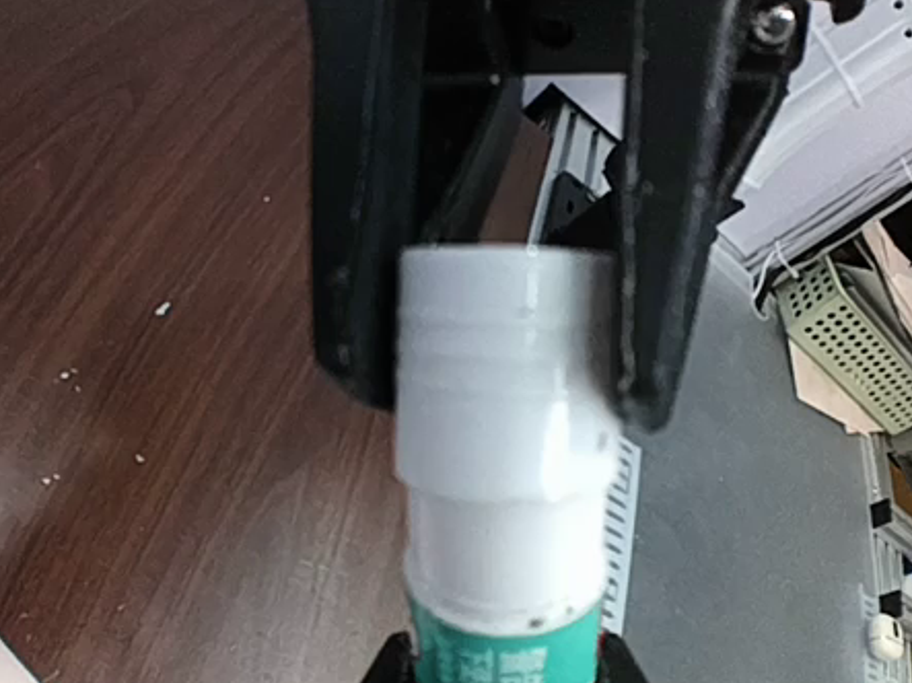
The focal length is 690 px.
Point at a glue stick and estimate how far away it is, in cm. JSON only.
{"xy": [507, 428], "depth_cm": 5.6}
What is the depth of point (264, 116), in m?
0.41
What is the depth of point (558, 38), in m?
0.12
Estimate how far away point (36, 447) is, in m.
0.24
